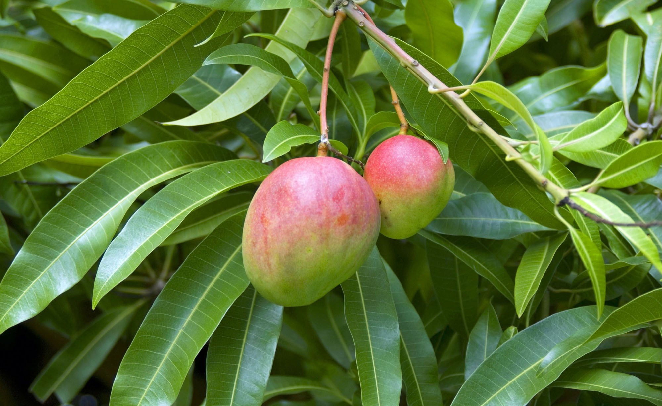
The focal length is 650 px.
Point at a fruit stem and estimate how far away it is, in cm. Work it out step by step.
Location: (325, 85)
Endpoints: (319, 155), (337, 10)
Span in the image = √((337 − 319)² + (155 − 10)²) = 146 px
Actual span ≈ 10.3 cm
Depth = focal length × actual span / span in the image = 650 × 10.3 / 146 = 45.9 cm
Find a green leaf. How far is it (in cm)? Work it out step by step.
Location: (463, 137)
Endpoints: (372, 41), (552, 227)
Span in the image = √((552 − 372)² + (227 − 41)²) = 259 px
Actual span ≈ 18.8 cm
Depth = focal length × actual span / span in the image = 650 × 18.8 / 259 = 47.2 cm
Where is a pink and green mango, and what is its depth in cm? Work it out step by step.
Location: (308, 229)
Endpoints: (264, 296), (349, 167)
Span in the image = √((349 − 264)² + (296 − 167)²) = 154 px
Actual span ≈ 9.6 cm
Depth = focal length × actual span / span in the image = 650 × 9.6 / 154 = 40.5 cm
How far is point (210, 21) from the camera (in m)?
0.485
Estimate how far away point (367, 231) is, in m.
0.414
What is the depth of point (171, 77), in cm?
48.3
